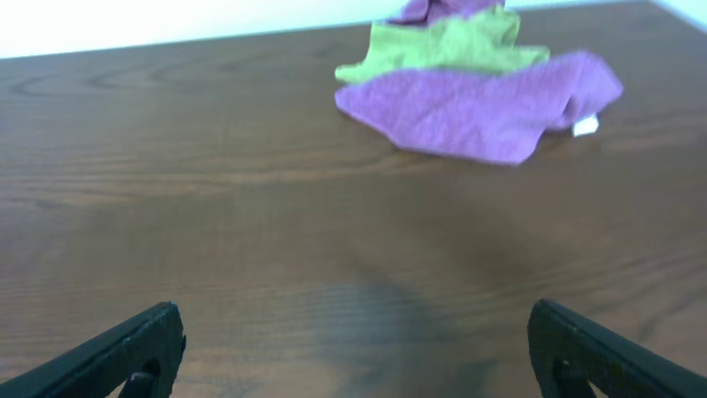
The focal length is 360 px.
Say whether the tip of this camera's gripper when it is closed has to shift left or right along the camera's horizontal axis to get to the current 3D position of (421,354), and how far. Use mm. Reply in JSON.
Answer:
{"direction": "right", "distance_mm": 48}

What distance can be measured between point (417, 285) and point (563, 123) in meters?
0.220

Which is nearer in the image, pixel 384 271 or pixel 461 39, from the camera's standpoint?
pixel 384 271

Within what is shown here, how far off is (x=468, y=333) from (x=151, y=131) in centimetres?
40.4

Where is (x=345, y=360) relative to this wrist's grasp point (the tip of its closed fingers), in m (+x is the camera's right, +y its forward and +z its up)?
(-0.003, 0.148, -0.076)

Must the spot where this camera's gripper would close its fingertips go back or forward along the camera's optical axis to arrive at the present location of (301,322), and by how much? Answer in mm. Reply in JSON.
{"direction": "forward", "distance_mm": 167}

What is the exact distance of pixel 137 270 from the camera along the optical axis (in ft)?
0.980

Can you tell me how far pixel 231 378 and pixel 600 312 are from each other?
26.1 cm

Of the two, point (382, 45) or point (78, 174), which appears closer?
point (78, 174)

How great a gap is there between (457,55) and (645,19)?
0.355 metres

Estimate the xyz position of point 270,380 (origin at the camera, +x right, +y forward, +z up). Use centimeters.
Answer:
(-5.3, 23.7, -12.2)

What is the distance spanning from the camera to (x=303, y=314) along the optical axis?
265 mm

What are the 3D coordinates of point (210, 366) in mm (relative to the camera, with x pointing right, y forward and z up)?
(-96, 245, -116)

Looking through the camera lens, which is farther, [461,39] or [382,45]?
[382,45]

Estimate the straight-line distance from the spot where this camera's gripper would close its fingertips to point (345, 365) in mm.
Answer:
165

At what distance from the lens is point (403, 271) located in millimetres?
284

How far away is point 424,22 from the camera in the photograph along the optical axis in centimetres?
51.4

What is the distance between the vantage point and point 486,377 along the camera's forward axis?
23.0 centimetres

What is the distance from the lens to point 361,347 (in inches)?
9.73

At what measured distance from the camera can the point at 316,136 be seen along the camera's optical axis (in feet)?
1.309

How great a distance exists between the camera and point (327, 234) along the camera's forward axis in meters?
0.311

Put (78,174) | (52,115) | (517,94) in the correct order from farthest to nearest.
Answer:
(52,115) > (78,174) > (517,94)

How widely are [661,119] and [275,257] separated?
0.426 metres

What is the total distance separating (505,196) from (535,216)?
30 millimetres

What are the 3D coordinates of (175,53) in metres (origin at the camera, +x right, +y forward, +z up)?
(-0.270, 0.549, 0.222)

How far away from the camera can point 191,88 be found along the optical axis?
0.480 m

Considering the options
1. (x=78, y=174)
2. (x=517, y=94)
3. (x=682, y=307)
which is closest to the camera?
(x=682, y=307)
